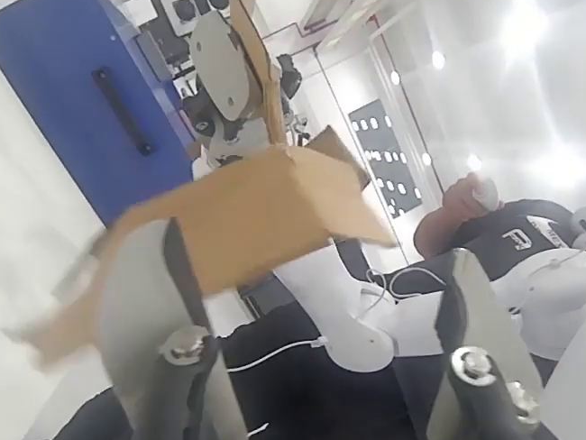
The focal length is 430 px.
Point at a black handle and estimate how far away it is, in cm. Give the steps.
Location: (102, 74)
Edge pixels: (98, 69), (148, 155)
Apparent size = √((148 - 98)² + (155 - 69)²) = 99 px
Real size ≈ 13.9 cm
Depth = focal length · real size / apparent size = 430 · 13.9 / 99 = 60.4 cm
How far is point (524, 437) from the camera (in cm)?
7.6
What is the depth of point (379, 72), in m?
7.851
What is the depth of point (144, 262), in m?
0.103
